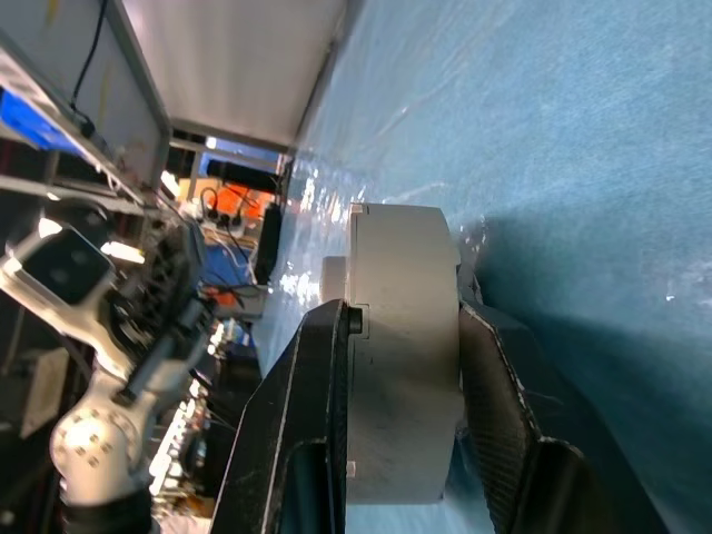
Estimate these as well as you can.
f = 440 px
Input: Camera-to-motor housing @ (402, 379) range? A rough figure will do. Don't use digits.
Output: Nine centimetres
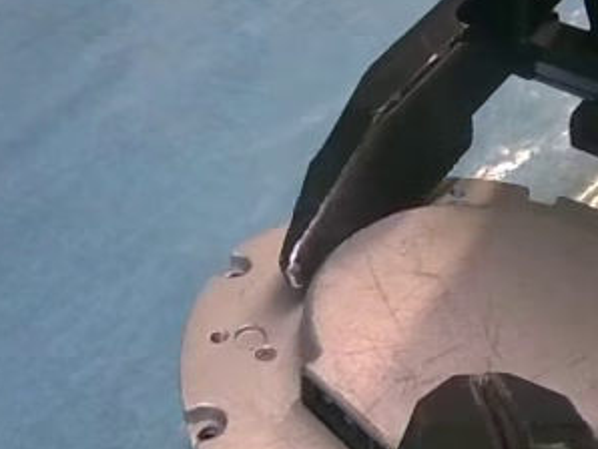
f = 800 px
Input: Camera-to-pixel (281, 423) range? A rough figure will do. Don't use digits.
Output: Eleven centimetres
